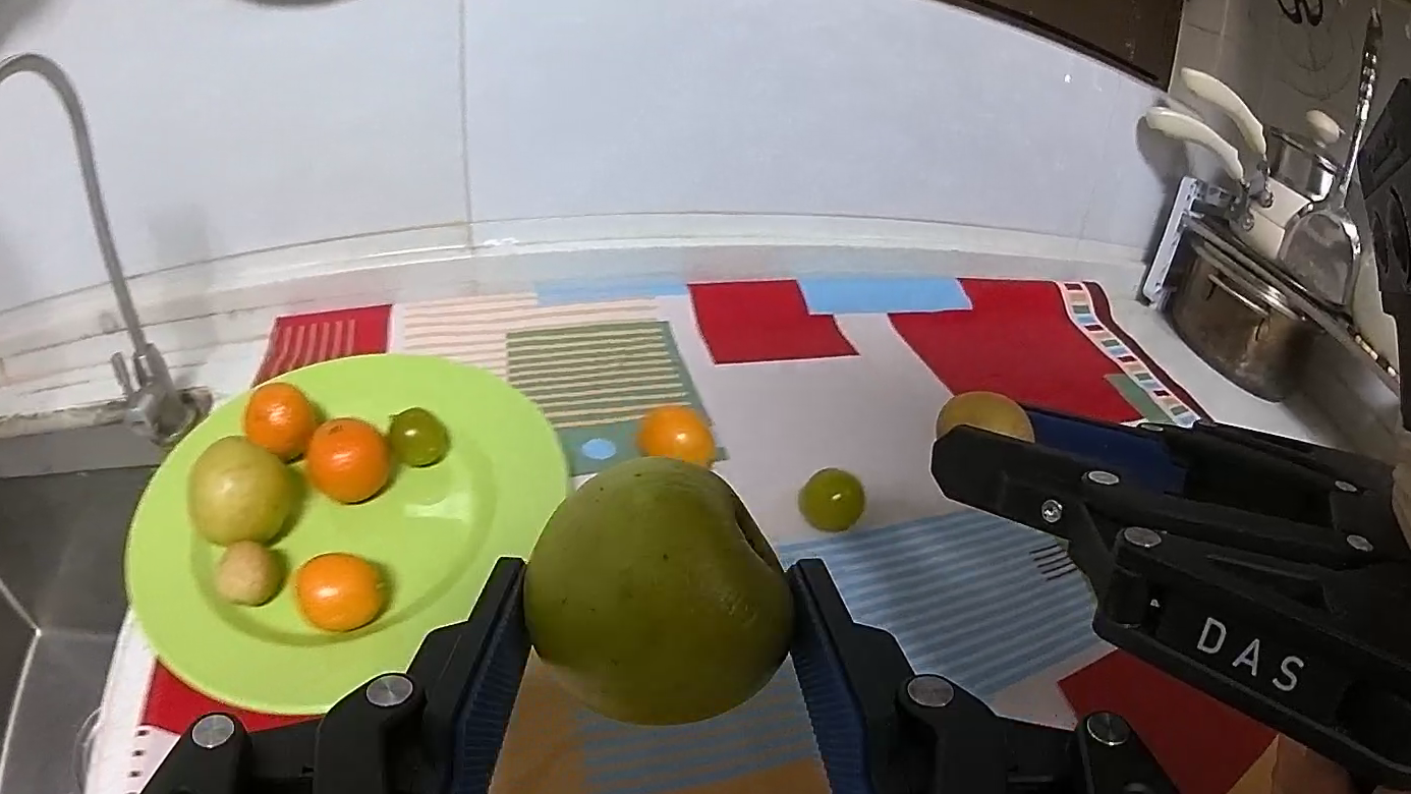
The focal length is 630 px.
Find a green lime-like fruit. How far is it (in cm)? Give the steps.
Location: (832, 500)
Edge pixels: (831, 467), (831, 531)
Size in pixels = 531 − 467 = 64 px
True size ≈ 3.0 cm
Distance from the camera = focal length × true size / size in pixels = 630 × 3.0 / 64 = 29.5 cm
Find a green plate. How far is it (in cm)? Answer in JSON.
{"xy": [442, 522], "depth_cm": 26.6}
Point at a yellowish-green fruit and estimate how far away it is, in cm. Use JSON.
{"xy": [657, 596], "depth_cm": 8.9}
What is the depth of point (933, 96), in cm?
40.9
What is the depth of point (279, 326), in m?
0.367
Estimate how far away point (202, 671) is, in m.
0.174
